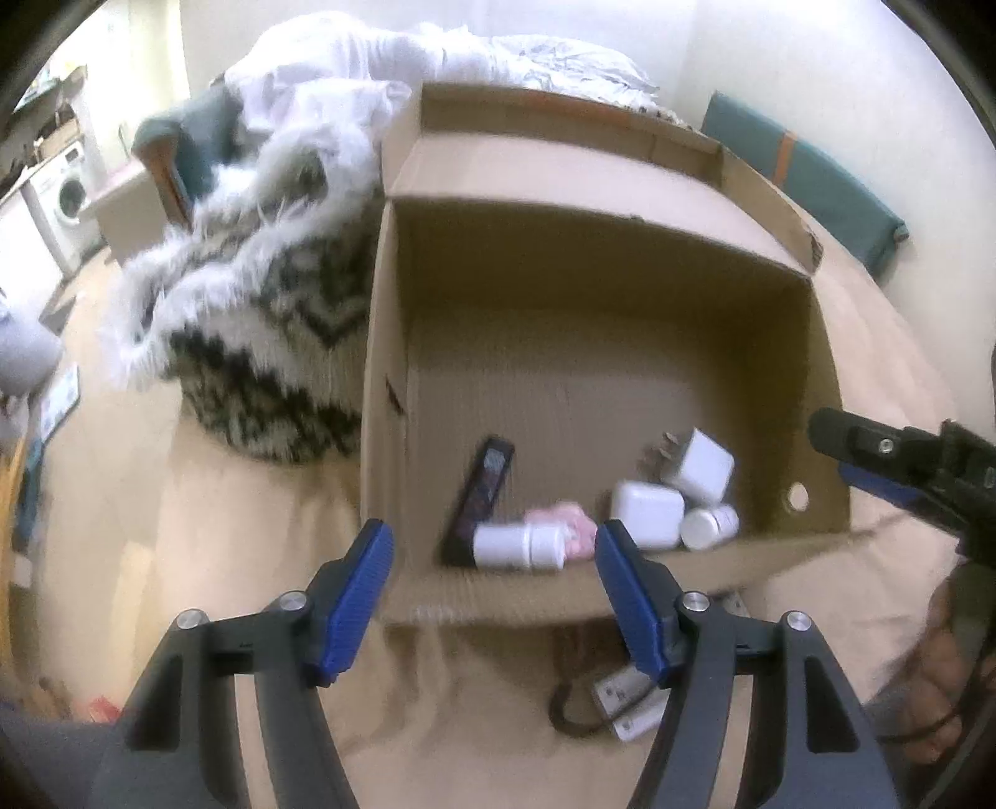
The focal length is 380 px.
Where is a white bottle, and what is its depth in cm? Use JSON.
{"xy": [520, 546], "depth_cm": 20.0}
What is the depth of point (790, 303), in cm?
21.3
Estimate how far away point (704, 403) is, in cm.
27.0
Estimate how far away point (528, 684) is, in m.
0.18
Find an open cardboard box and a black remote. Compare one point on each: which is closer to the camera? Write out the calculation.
Open cardboard box: pixel (597, 299), depth ≈ 25.2 cm
Black remote: pixel (479, 498), depth ≈ 22.5 cm
Comparison: 22.5 < 25.2
Closer: black remote
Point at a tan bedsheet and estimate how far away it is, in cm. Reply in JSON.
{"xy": [186, 509], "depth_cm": 21.2}
